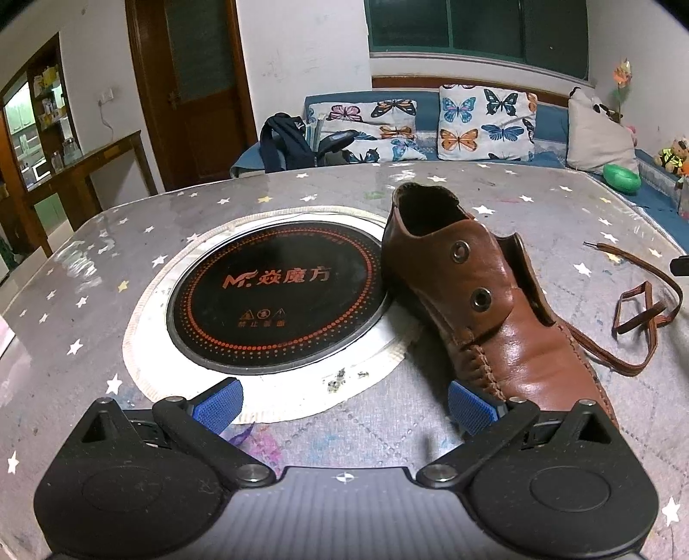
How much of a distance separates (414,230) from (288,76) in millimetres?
1978

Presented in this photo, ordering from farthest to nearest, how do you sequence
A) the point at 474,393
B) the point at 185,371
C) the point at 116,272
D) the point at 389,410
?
the point at 116,272, the point at 185,371, the point at 389,410, the point at 474,393

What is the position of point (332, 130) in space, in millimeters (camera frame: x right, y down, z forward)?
(-76, -947, 1578)

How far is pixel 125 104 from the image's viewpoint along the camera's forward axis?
1651 mm

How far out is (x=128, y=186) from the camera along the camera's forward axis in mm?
2106

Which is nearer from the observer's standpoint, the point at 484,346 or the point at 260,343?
the point at 484,346

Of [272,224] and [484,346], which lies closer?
[484,346]

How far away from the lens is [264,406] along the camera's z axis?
204 mm

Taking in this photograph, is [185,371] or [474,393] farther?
[185,371]

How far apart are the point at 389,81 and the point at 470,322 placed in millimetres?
2197

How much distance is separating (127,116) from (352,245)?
2.578 metres

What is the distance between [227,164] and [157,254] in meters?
2.221

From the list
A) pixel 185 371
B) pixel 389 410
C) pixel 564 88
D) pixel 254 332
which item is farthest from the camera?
pixel 564 88

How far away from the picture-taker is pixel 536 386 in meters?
0.139

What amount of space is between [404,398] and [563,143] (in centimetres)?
225.4

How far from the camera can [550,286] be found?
266 millimetres

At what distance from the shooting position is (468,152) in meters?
1.537

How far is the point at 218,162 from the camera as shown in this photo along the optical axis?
7.320 feet

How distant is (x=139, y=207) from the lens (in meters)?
0.568

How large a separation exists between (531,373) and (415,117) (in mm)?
1858

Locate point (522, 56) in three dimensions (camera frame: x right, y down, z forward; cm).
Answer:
(152.1, -212.3, 180.4)

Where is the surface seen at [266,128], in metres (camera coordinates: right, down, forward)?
(-0.337, -0.741, 1.186)

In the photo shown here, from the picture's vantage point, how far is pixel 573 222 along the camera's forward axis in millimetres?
360
